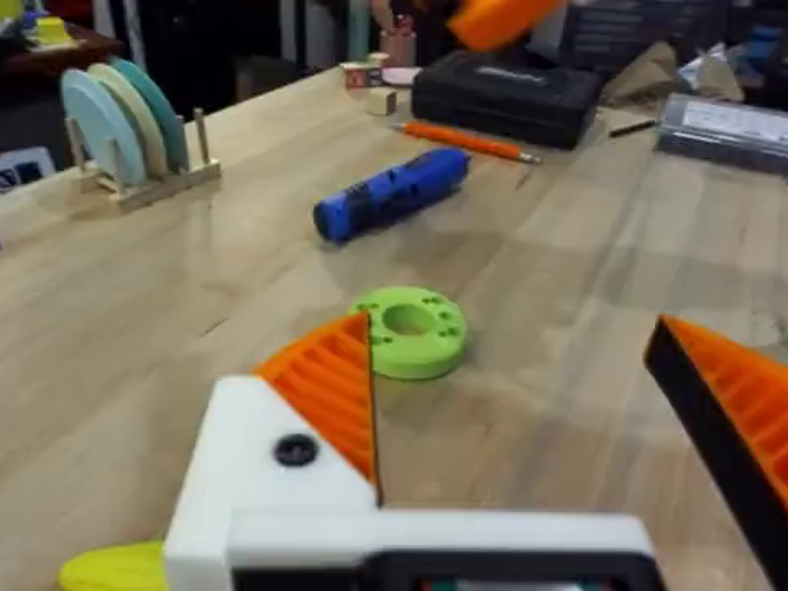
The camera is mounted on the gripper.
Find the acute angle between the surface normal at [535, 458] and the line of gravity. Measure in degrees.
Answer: 0
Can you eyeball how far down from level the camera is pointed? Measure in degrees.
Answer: 36
